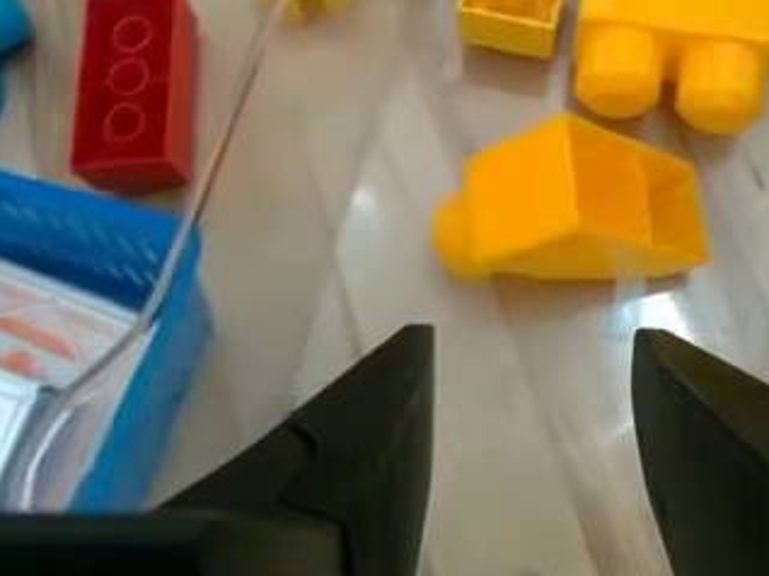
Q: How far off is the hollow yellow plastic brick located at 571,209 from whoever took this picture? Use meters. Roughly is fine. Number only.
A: 0.19
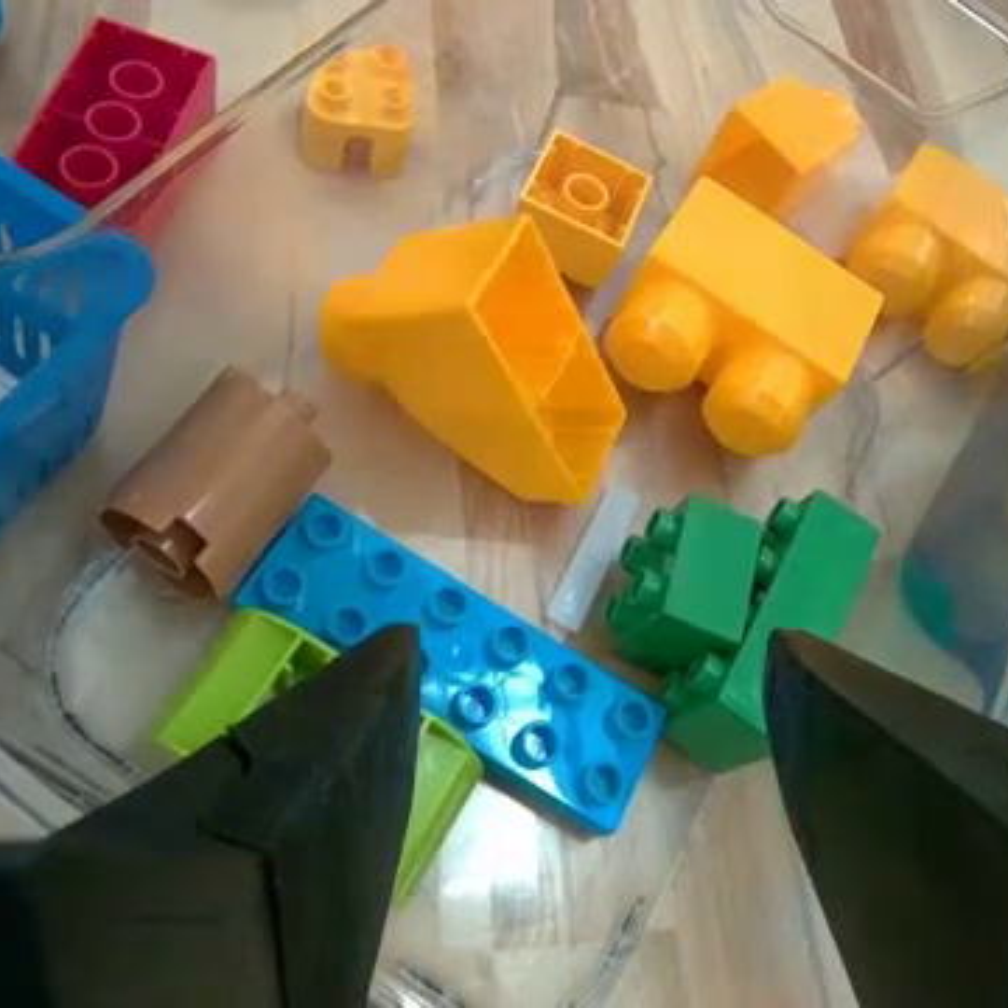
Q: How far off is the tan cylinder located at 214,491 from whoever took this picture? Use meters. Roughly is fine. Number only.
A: 0.18
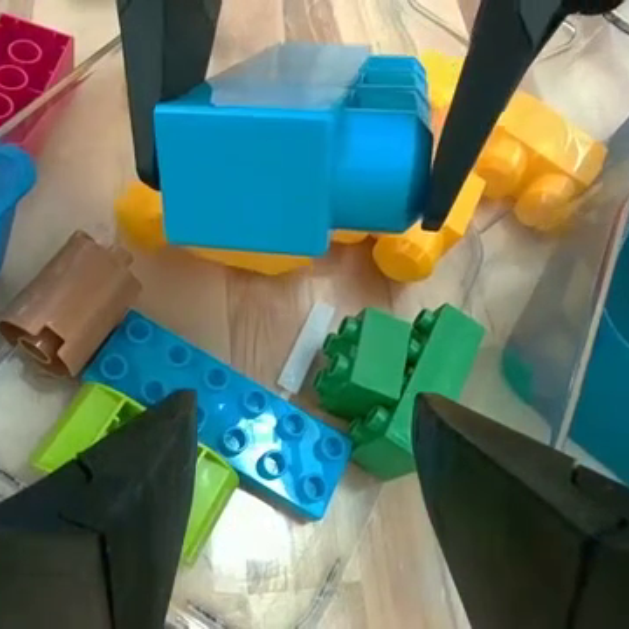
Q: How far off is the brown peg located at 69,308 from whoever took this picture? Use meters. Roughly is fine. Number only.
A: 0.18
